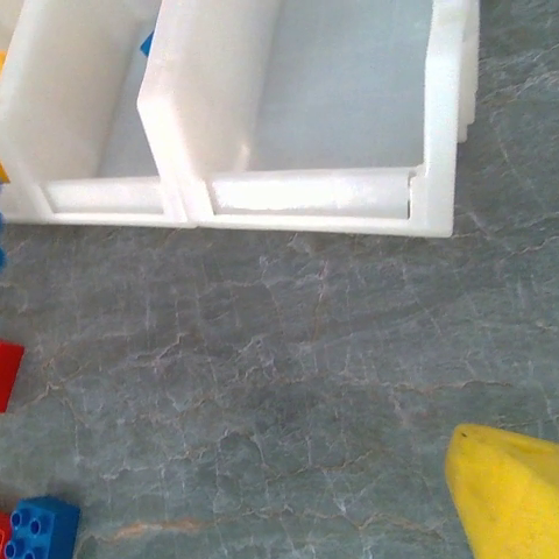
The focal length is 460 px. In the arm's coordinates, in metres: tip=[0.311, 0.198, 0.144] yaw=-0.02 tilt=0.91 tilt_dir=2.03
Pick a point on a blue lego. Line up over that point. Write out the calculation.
Blue lego: pixel (44, 523)
Where the gripper would land: (367, 436)
Error right in the image ≈ -0.172 m
Error up in the image ≈ -0.046 m
Image right, in the arm's axes = (cos(yaw), sin(yaw)) = (cos(-0.02), sin(-0.02)) = (1.000, -0.020)
Image up, in the arm's axes = (-sin(yaw), cos(yaw)) = (0.020, 1.000)
Move = error right × image right + error up × image up = -0.172 × (1.000, -0.020) + (-0.046) × (0.020, 1.000) = (-0.173, -0.043) m
Target = tip + move = (0.311, 0.198) + (-0.173, -0.043) = (0.138, 0.155) m
Length of the move = √((-0.173)² + (-0.043)²) = 0.178 m
Already lined up (within 0.02 m)? 0.178 ≥ 0.02, so no
